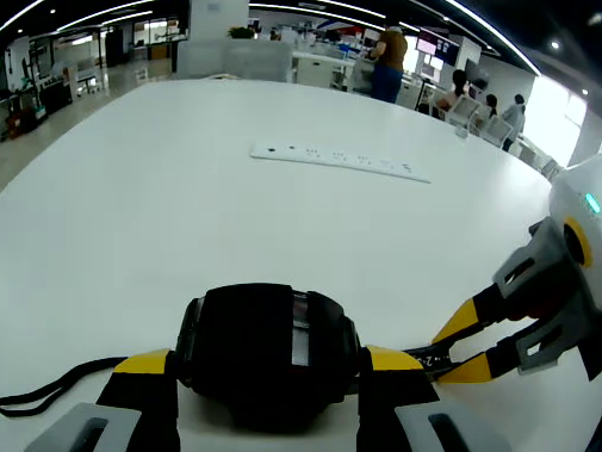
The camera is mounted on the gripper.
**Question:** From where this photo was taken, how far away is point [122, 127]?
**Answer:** about 38.5 centimeters

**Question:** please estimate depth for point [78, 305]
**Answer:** about 13.8 centimeters

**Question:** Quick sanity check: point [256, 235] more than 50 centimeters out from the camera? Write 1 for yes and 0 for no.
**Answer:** 0

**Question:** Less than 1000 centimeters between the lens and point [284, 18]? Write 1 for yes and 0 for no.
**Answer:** 1

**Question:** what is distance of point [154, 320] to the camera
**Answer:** about 15.2 centimeters

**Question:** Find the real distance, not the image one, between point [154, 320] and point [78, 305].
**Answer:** about 7.4 centimeters

